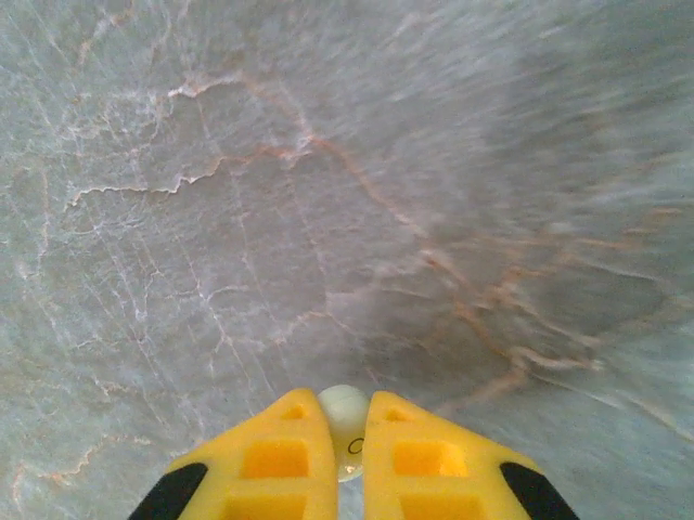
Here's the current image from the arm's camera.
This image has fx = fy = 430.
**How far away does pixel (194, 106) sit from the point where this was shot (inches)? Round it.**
4 in

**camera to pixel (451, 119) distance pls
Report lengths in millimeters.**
78 mm

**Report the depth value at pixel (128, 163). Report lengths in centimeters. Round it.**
12 cm

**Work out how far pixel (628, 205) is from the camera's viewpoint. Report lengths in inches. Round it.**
3 in

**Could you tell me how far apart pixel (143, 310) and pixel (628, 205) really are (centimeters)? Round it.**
14 cm

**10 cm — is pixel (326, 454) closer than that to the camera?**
yes

